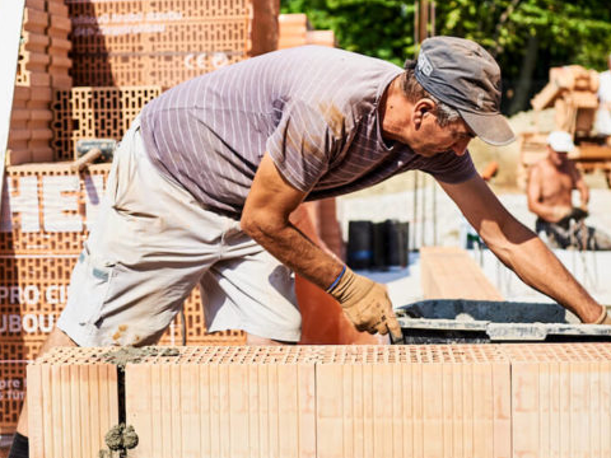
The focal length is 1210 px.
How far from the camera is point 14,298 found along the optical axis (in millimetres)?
5352

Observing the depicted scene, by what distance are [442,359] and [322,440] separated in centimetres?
40

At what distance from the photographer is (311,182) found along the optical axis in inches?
142

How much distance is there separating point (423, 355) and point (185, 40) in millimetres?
3359

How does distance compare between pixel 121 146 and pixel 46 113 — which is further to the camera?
pixel 46 113

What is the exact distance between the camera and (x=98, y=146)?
5667mm

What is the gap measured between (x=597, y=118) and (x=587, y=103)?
329mm

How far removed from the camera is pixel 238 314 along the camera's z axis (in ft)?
13.9

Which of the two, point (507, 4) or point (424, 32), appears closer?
point (424, 32)

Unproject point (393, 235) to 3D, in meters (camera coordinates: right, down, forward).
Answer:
(1.00, 0.08, 13.63)

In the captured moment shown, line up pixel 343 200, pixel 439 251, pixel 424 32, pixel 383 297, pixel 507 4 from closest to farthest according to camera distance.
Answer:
pixel 383 297 < pixel 439 251 < pixel 424 32 < pixel 343 200 < pixel 507 4

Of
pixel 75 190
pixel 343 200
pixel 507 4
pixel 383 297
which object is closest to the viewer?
pixel 383 297

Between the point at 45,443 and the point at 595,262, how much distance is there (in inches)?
368

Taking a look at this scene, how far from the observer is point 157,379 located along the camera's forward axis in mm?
3289

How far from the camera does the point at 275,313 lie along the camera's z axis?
4.19 metres

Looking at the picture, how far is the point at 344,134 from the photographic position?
359cm

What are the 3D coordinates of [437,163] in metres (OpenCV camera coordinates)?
(0.43, -0.22, 3.98)

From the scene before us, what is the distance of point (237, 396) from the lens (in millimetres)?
3272

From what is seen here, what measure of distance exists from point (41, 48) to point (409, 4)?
78.3 feet

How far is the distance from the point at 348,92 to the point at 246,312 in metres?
0.99

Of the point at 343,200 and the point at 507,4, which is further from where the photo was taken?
the point at 507,4

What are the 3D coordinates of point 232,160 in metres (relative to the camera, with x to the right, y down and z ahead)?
(-0.24, -0.22, 3.90)

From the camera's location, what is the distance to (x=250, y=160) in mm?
3871
